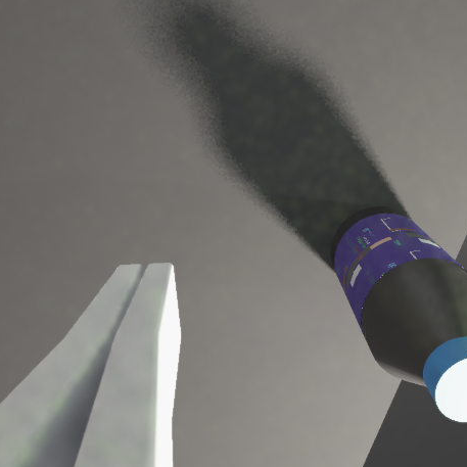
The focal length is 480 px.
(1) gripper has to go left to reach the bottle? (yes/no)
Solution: No
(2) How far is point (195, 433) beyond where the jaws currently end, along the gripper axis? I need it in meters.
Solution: 0.184 m
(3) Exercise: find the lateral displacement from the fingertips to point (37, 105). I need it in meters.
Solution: Left by 0.095 m
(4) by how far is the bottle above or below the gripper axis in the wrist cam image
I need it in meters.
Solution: Down by 0.046 m
